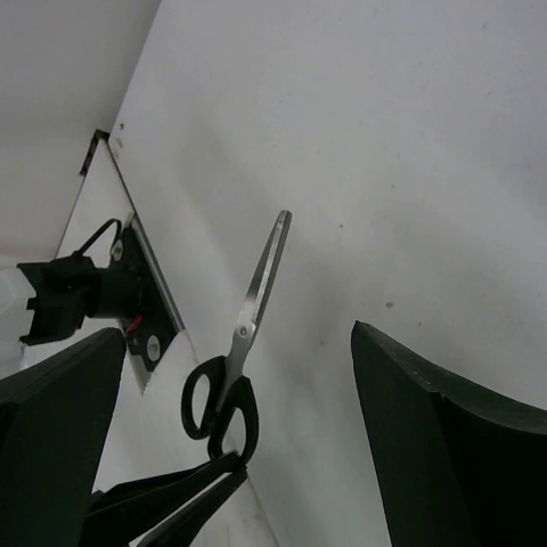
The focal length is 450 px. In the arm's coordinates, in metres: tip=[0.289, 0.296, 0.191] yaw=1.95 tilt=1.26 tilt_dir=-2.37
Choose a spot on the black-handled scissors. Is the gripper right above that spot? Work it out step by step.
Black-handled scissors: pixel (231, 392)
Spot straight below the gripper: (466, 346)
Offset right in the image ≈ -0.094 m
Offset up in the image ≈ -0.024 m
Image right, in the arm's axes = (cos(yaw), sin(yaw)) = (cos(1.95), sin(1.95)) = (-0.370, 0.929)
Image up, in the arm's axes = (-sin(yaw), cos(yaw)) = (-0.929, -0.370)
Move = offset right * image right + offset up * image up = -0.094 * (-0.370, 0.929) + (-0.024) * (-0.929, -0.370) = (0.057, -0.078) m
Goal = tip + move = (0.289, 0.296) + (0.057, -0.078) = (0.346, 0.218) m
Distance to move = sqrt(0.057^2 + (-0.078)^2) = 0.097 m
Lined up (within 0.02 m)? 0.097 >= 0.02, so no
